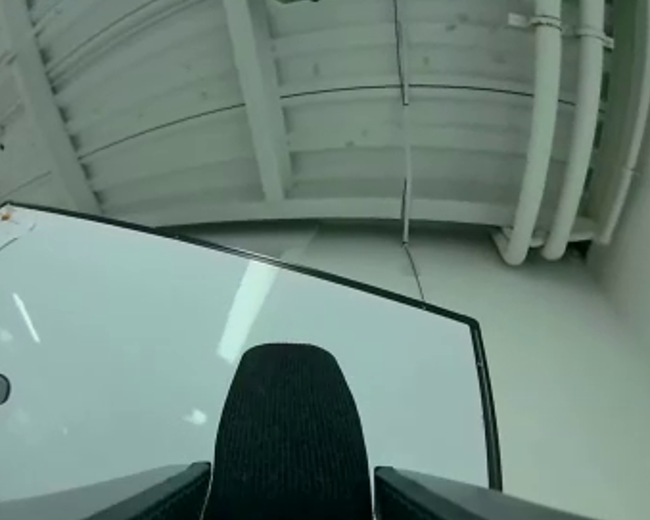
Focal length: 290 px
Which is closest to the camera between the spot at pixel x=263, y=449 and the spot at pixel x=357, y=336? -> the spot at pixel x=263, y=449
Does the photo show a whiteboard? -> yes
